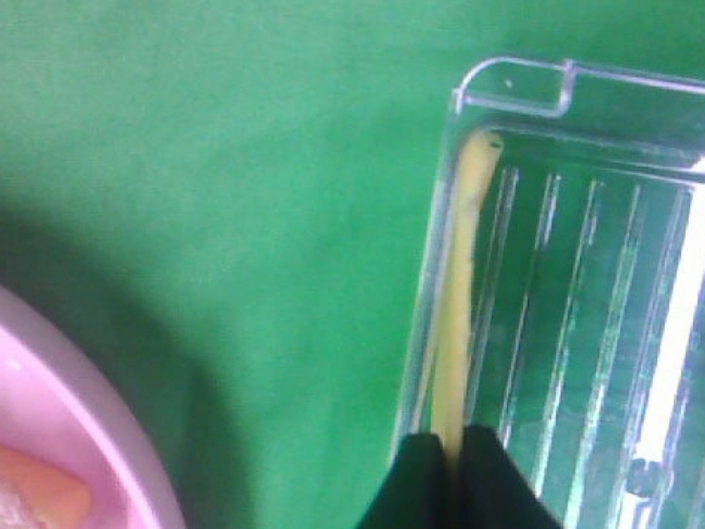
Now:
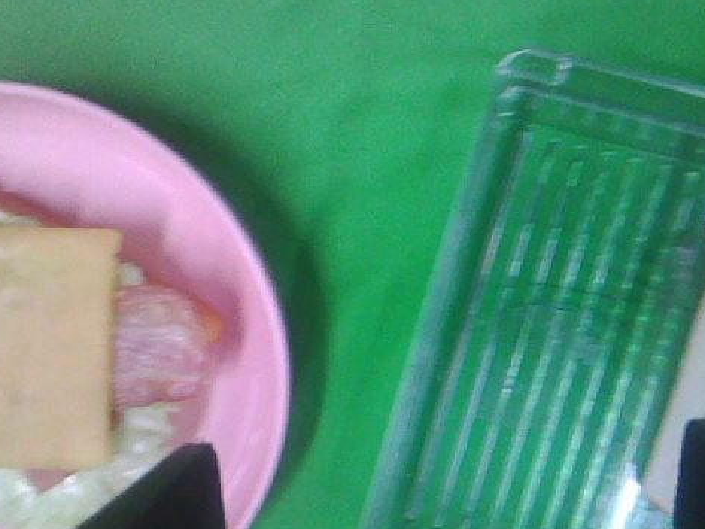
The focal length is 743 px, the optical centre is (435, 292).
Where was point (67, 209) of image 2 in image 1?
out of view
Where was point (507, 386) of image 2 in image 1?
out of view
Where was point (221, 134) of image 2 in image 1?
[45, 216]
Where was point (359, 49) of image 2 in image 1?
[238, 63]
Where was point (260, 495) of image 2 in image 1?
out of view
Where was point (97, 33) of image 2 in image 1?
out of view
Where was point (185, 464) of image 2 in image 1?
on the gripper
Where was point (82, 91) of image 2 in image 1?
out of view
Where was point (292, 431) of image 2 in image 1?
out of view
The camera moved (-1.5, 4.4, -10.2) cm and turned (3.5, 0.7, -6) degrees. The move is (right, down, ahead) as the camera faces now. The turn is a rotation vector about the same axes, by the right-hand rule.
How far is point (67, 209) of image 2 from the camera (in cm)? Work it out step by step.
Same point in image 1: out of view, so can't triangulate
Estimated depth ≈ 29.1 cm
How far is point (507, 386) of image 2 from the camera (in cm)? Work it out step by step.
Same point in image 1: out of view, so can't triangulate
Estimated depth ≈ 30.2 cm
